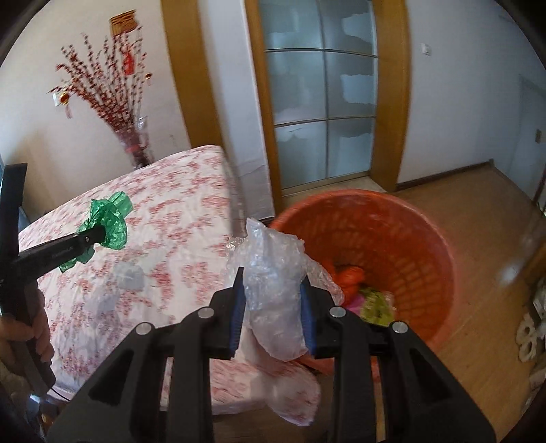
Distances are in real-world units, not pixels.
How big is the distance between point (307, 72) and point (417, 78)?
803mm

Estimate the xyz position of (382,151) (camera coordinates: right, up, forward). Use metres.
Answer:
(0.888, 0.570, 1.444)

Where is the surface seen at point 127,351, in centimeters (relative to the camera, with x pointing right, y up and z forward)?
(-4.9, -4.4, 4.9)

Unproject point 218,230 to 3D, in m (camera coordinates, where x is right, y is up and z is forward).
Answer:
(-0.074, -0.011, 0.287)

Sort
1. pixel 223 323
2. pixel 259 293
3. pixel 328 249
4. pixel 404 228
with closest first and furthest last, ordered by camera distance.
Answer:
pixel 223 323 < pixel 259 293 < pixel 404 228 < pixel 328 249

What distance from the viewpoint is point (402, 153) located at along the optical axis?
1.289 metres

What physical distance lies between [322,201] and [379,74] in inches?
58.89

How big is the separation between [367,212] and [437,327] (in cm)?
22.5

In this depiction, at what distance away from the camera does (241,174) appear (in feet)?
3.658

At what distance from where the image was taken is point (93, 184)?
2.784ft

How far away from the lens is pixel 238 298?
0.297ft

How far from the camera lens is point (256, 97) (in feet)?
2.839

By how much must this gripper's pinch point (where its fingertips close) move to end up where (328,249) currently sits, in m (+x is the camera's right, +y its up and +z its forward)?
(0.109, -0.015, 0.266)

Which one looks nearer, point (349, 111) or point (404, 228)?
point (404, 228)

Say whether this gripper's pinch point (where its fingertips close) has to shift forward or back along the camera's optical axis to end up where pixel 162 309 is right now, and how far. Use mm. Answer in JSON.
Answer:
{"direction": "forward", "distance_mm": 69}

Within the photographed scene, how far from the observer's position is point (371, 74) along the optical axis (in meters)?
1.139

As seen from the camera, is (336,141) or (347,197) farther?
(336,141)

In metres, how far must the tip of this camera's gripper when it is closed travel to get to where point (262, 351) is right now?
0.096

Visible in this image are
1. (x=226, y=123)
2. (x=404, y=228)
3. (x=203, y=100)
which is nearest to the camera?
(x=404, y=228)

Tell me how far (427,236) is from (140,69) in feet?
3.207

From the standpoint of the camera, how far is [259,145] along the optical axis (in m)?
1.029

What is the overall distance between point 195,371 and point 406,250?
37.0 centimetres

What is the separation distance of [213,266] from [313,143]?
55.02 inches

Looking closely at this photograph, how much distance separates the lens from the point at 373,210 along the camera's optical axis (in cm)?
32.7

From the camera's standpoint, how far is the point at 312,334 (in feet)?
0.225

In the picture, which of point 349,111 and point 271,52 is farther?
point 349,111

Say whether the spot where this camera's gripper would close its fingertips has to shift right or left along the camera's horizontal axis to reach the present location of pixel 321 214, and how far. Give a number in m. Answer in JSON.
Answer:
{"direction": "right", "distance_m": 0.083}
